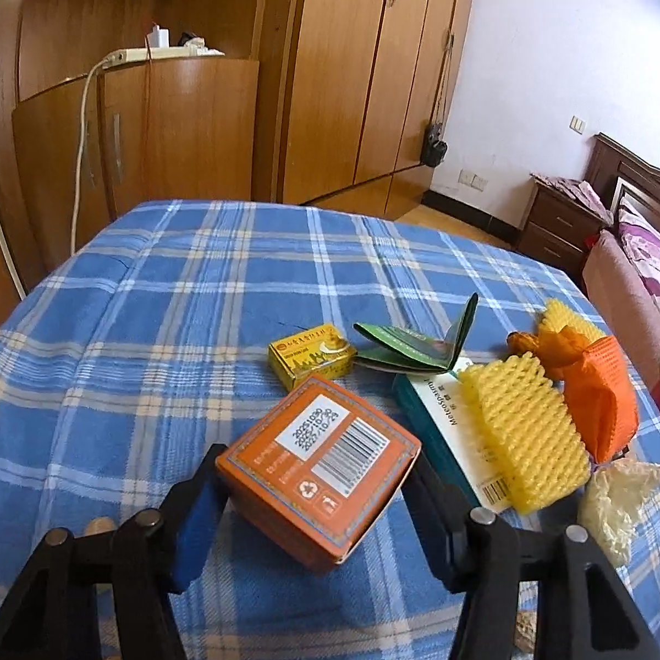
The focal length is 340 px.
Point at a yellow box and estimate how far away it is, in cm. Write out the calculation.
Pixel: (312, 358)
Edges: (272, 371), (350, 344)
Apparent span = √((350 - 272)² + (371 - 344)²) = 83 px
Physical span ≈ 4.4 cm
Distance from the camera = focal length × physical span / apparent span = 340 × 4.4 / 83 = 18.0 cm
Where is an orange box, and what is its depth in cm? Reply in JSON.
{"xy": [319, 476], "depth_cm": 8.6}
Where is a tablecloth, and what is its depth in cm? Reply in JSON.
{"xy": [102, 358], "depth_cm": 17.0}
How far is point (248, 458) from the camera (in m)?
0.087
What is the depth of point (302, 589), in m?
0.111
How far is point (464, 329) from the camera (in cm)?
16.2
